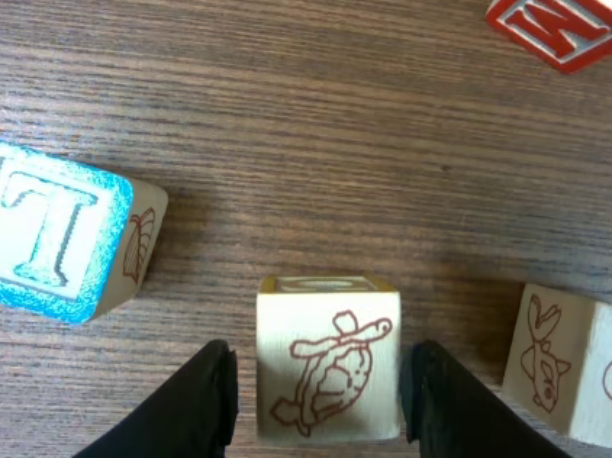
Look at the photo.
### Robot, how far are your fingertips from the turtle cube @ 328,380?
0.004 m

